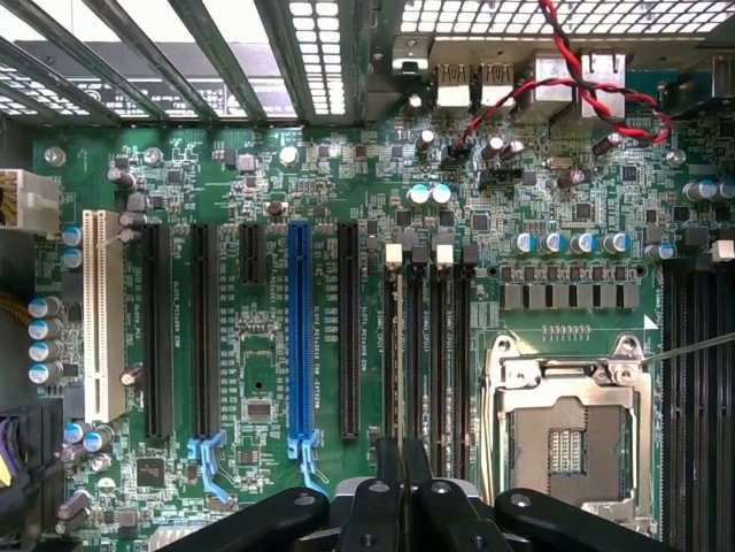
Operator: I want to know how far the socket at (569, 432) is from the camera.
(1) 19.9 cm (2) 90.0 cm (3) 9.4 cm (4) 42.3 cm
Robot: 1
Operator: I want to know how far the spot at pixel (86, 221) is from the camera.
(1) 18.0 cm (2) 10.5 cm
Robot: 1
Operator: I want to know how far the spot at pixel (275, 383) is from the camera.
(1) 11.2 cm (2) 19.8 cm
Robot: 2
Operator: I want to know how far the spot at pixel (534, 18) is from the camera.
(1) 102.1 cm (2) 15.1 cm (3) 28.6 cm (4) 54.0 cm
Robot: 2
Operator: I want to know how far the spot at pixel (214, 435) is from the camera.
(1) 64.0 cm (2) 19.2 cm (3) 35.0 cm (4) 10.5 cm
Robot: 2
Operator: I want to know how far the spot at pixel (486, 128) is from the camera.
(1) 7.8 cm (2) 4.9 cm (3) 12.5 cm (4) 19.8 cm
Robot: 4
